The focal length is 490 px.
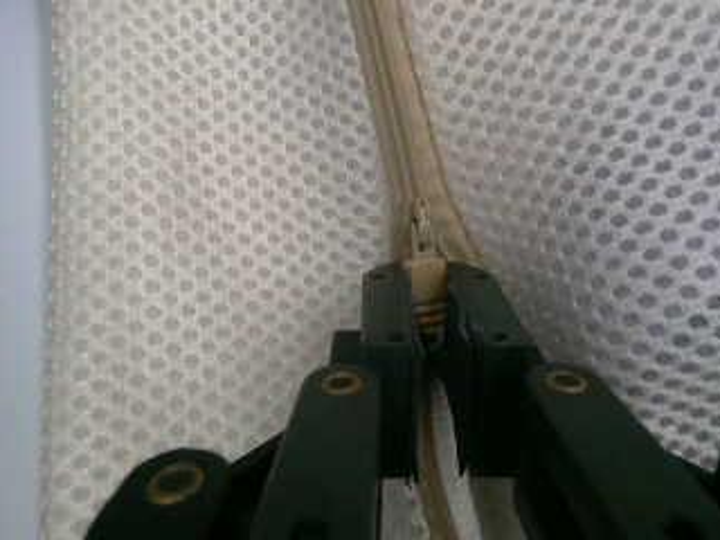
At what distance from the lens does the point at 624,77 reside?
0.275 feet

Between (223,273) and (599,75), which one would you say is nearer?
(599,75)

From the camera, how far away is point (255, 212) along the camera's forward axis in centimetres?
9.7

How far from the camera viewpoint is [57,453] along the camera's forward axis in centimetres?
10.2

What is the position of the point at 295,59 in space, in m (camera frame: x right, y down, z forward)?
(-0.014, -0.046, 0.108)

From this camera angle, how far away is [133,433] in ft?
0.316

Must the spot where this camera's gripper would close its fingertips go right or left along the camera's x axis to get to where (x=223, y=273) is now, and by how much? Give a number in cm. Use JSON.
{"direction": "left", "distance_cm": 4.3}

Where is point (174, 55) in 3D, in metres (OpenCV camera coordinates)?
(-0.047, -0.054, 0.125)

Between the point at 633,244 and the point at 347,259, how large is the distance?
0.172ft

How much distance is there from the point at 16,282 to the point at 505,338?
0.348 ft

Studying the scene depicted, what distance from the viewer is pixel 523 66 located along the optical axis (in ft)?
0.294

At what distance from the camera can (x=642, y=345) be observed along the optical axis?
86 millimetres

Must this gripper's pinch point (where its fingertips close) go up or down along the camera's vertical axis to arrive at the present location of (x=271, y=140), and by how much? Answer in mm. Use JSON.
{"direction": "up", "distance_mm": 37}

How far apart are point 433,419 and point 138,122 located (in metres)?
0.094

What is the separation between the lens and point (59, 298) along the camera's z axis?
111 mm

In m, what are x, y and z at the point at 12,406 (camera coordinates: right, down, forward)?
(-0.072, 0.028, 0.104)

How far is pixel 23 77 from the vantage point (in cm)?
12.8

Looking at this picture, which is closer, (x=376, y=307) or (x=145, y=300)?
(x=376, y=307)

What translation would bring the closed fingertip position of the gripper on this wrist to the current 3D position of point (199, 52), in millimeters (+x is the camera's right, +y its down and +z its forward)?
(-54, -61, 11)

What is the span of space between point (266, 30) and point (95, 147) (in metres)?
0.050

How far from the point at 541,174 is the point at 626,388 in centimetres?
4.3

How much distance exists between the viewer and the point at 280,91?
11.7 cm

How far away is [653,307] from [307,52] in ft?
0.278

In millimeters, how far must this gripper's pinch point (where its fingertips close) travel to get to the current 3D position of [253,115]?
58

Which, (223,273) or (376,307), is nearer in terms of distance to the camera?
(376,307)
